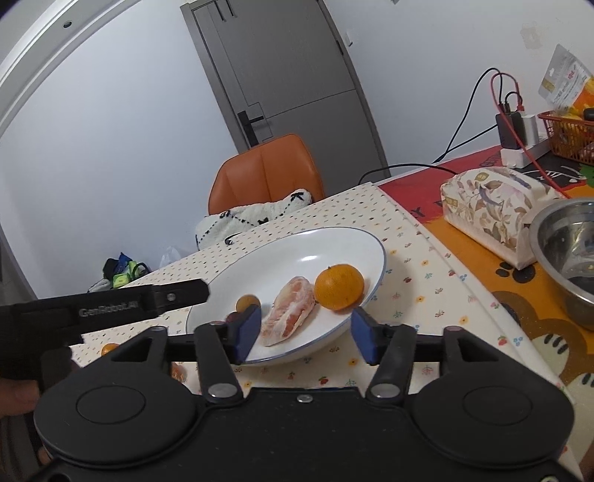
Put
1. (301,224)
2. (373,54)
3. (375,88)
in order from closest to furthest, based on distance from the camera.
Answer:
1. (301,224)
2. (373,54)
3. (375,88)

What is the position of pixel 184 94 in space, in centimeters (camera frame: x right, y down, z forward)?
(-76.8, -95.7, 145.7)

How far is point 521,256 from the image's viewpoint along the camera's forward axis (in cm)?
18.2

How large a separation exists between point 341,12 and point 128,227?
6.598 ft

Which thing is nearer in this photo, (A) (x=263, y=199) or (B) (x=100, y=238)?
(A) (x=263, y=199)

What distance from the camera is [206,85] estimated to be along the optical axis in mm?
1454

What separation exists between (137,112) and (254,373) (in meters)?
1.91

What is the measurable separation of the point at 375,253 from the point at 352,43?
160.6 centimetres

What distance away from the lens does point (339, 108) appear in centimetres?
158.5

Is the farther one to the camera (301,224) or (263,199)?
(263,199)

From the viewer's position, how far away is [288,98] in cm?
153.6

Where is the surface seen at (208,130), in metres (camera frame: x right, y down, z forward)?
(-0.605, -0.723, 1.568)

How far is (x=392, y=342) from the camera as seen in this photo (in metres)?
0.08

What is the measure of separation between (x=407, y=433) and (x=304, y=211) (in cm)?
52.5

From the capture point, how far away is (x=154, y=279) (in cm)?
54.9

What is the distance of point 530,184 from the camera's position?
0.594 feet

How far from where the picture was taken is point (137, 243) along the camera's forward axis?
178.0 centimetres

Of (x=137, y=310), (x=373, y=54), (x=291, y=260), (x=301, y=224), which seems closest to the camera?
(x=137, y=310)

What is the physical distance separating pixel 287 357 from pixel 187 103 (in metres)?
1.79

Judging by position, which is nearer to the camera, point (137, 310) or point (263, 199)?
point (137, 310)

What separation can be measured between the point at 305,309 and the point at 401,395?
18.9 cm

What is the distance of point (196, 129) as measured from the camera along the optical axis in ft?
5.11

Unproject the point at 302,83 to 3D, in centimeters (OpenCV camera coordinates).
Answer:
(-1.6, -99.7, 150.6)
